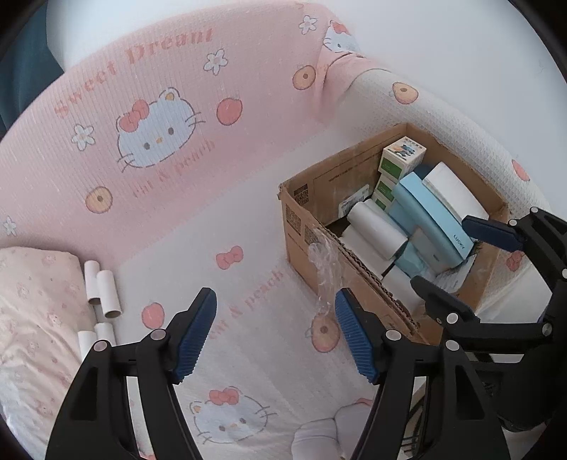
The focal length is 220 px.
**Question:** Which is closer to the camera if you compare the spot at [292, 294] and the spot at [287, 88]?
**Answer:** The spot at [292, 294].

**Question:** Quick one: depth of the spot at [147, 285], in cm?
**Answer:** 39.4 cm.

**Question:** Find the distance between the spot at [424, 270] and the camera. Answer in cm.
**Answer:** 31.6 cm.

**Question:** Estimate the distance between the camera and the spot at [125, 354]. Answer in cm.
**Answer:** 5.8 cm.

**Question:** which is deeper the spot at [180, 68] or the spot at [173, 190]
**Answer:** The spot at [173, 190].

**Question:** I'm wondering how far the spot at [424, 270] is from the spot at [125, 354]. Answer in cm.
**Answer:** 40.4 cm.

